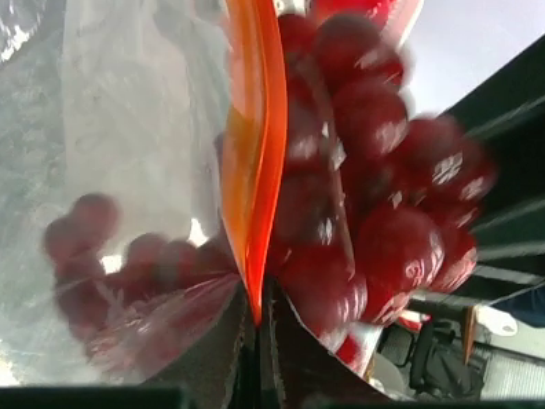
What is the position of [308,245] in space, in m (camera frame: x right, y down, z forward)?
(0.010, 0.011, 0.147)

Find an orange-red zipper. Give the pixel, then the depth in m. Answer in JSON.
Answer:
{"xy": [253, 163], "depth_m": 0.132}

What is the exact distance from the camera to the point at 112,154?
0.338 meters

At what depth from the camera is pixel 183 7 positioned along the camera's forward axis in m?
0.376

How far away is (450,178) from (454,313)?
389.2 cm

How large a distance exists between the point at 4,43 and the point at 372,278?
0.227m

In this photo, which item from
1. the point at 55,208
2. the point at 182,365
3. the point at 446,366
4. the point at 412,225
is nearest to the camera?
the point at 182,365

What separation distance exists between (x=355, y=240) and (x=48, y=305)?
0.236 m

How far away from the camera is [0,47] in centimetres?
27.0

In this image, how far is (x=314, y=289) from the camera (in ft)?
0.466

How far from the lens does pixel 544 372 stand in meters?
3.801

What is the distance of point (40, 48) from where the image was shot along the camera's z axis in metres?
0.290

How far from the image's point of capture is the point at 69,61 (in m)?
0.310

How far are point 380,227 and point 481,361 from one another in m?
4.174

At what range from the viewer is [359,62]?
15.8cm

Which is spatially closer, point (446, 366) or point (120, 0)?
point (120, 0)

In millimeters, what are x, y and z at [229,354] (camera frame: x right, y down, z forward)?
(-7, 26, 91)

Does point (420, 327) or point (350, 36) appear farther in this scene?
point (420, 327)
